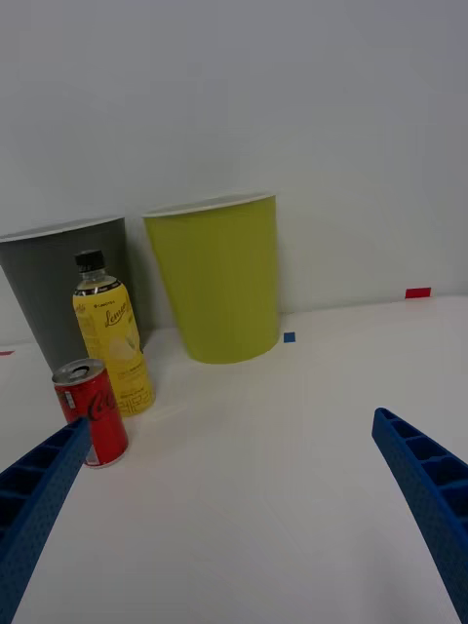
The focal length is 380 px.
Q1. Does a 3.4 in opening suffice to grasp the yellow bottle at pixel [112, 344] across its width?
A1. Yes

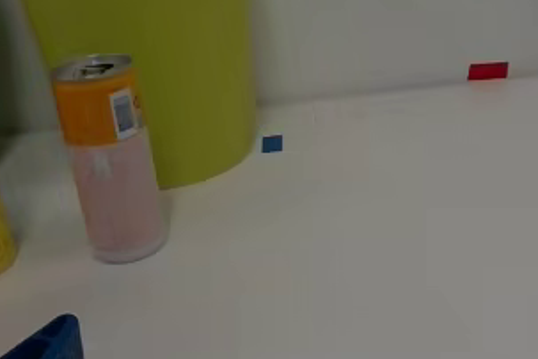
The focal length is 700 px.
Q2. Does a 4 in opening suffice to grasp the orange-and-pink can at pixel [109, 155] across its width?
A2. Yes

